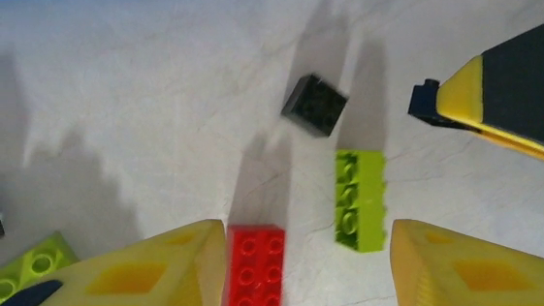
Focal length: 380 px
> Dragging a cursor across the photo from the right edge to the left edge, which would it pass first, the long red brick seen at (254, 275) or the lime green six-stud brick seen at (360, 199)?
the lime green six-stud brick
> If the lime green six-stud brick seen at (360, 199) were pushed to the right in the image, would it end up nearer the photo's centre?
no
